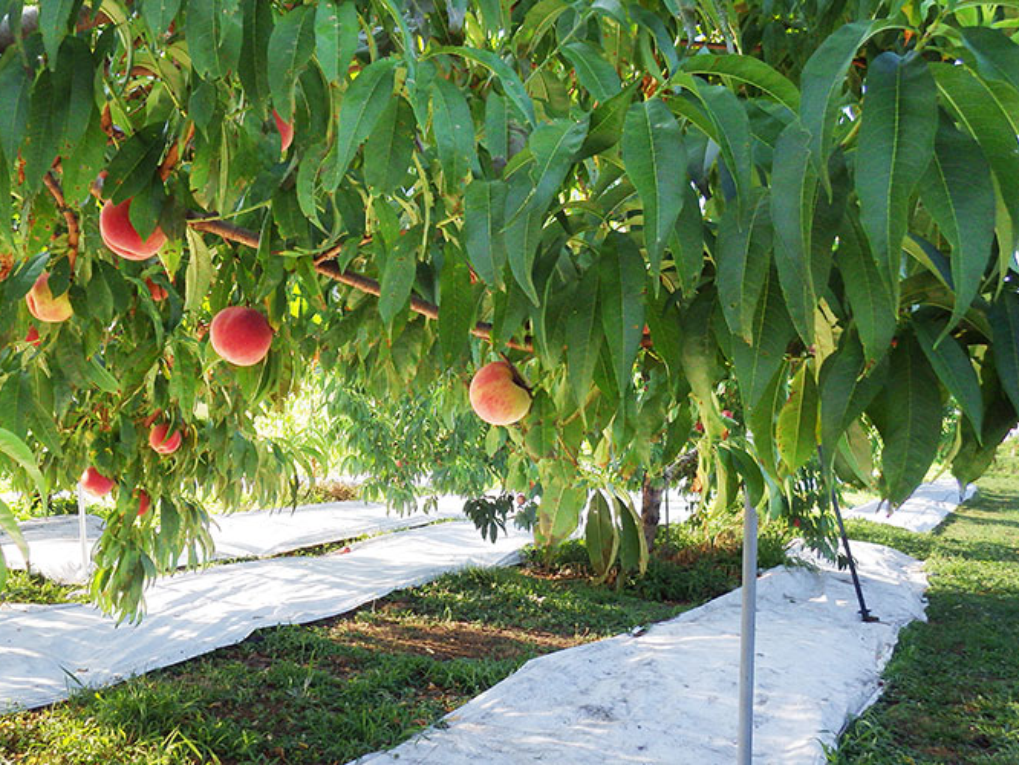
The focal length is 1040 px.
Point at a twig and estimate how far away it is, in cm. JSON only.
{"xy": [341, 274], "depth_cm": 110.5}
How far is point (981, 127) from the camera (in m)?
0.773
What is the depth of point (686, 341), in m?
0.874
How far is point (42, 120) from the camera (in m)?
0.925
